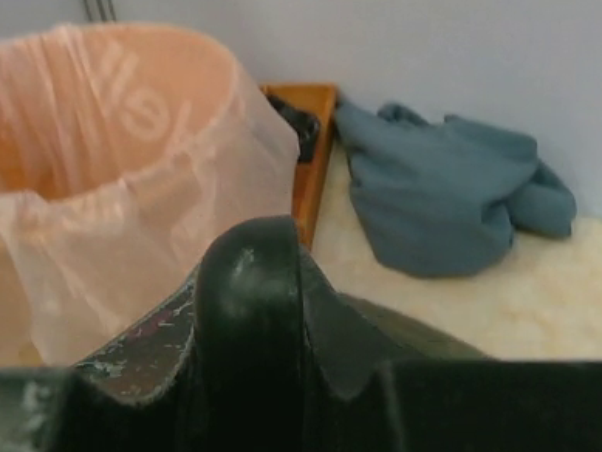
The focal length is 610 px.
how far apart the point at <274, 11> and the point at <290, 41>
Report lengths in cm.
4.1

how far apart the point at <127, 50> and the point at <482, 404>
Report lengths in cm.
46.5

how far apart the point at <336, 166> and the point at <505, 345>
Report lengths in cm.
28.9

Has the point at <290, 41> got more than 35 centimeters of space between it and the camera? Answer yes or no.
Yes

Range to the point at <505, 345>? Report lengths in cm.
50.3

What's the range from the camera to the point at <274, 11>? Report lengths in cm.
73.5

